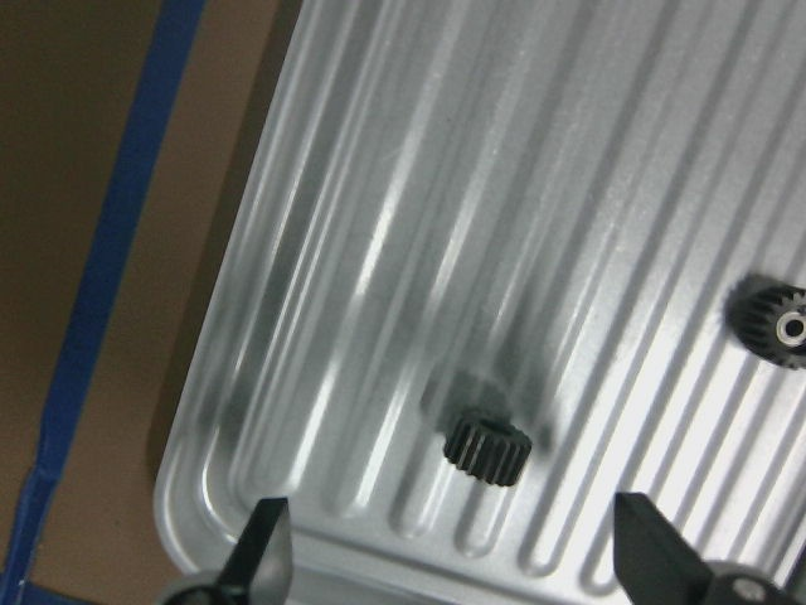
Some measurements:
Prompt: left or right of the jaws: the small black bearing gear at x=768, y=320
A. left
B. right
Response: B. right

